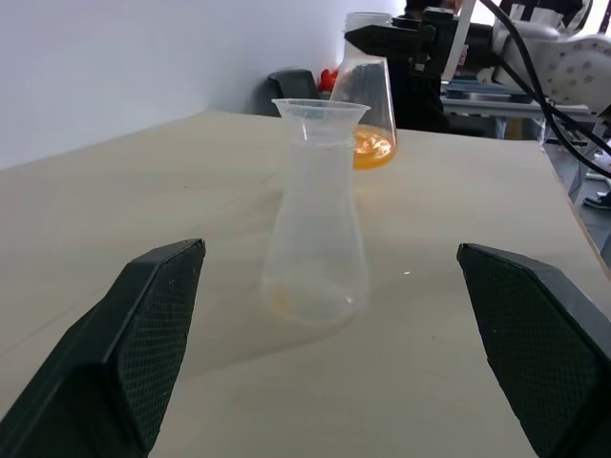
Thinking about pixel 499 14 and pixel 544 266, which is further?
pixel 499 14

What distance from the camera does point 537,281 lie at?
2.80 inches

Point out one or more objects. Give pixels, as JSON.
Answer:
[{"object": "clear funnel", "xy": [319, 112]}]

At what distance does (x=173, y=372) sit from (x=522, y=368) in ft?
0.231

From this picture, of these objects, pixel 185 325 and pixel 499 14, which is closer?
pixel 185 325

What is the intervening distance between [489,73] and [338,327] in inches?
10.11

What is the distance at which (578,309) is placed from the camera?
2.55 inches

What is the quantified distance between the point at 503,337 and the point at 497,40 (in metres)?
0.315

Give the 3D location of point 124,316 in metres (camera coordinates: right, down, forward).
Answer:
(-0.030, 0.014, 0.062)

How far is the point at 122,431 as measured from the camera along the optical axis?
0.062 m

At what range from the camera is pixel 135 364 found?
0.062 metres

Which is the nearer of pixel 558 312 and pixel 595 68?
pixel 558 312

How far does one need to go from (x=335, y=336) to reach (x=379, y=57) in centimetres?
25.2

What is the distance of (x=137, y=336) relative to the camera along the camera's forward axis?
6.3 centimetres

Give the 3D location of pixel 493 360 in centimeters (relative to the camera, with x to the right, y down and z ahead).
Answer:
(4.2, 2.9, 8.4)

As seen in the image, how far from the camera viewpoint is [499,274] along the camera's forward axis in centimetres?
8.3

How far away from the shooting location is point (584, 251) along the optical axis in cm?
37.5

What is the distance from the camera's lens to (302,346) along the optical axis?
0.787ft
